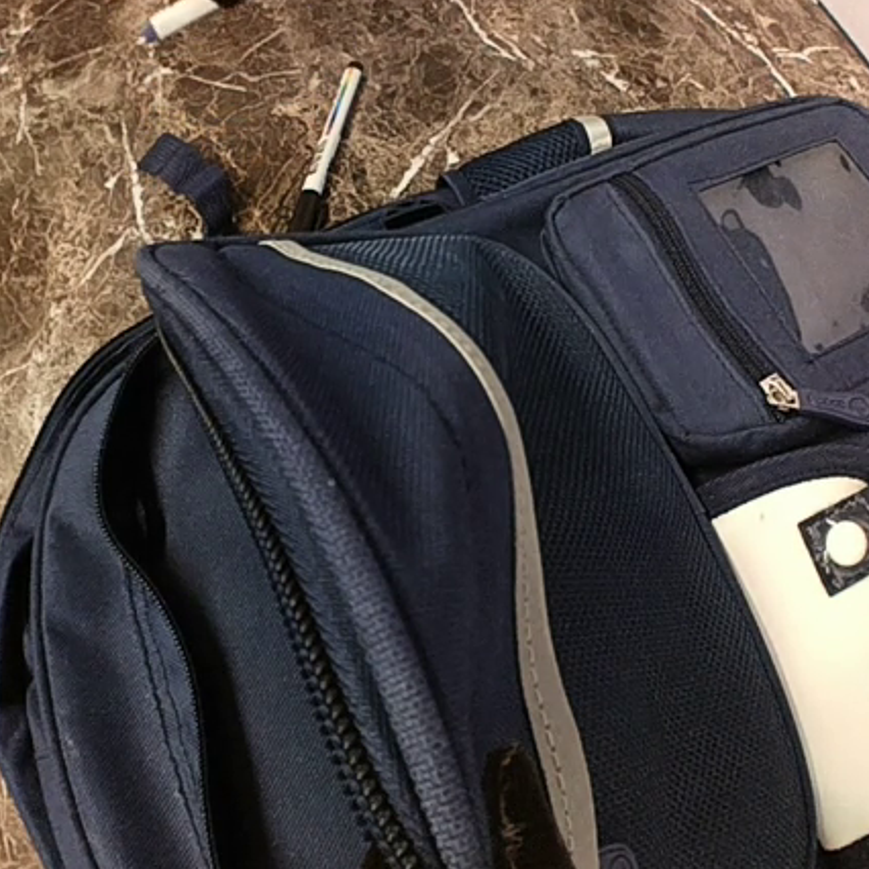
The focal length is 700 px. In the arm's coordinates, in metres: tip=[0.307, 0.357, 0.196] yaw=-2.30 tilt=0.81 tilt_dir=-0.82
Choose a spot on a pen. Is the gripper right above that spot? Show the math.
Pen: at (327, 133)
Where the gripper would land: (466, 783)
Error right in the picture ≈ -0.060 m
Error up in the picture ≈ 0.289 m
Picture right, in the arm's axes = (cos(yaw), sin(yaw)) = (cos(-2.30), sin(-2.30)) = (-0.666, -0.746)
Picture up, in the arm's axes = (-sin(yaw), cos(yaw)) = (0.746, -0.666)
Move = error right · picture right + error up · picture up = -0.060 · (-0.666, -0.746) + 0.289 · (0.746, -0.666) = (0.256, -0.148) m
Goal = tip + move = (0.307, 0.357) + (0.256, -0.148) = (0.563, 0.209) m
Distance to move = √(0.256² + (-0.148)²) = 0.296 m
Lined up (within 0.02 m)? 0.296 ≥ 0.02, so no
